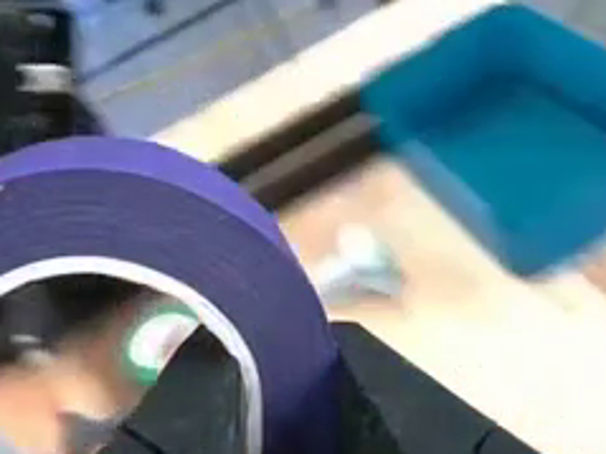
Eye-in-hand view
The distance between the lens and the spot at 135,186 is 9.1 cm.
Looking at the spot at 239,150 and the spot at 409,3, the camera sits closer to the spot at 239,150.
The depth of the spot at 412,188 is 58.3 cm.
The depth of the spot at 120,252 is 9.2 cm.
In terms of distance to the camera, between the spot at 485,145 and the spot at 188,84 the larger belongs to the spot at 188,84.
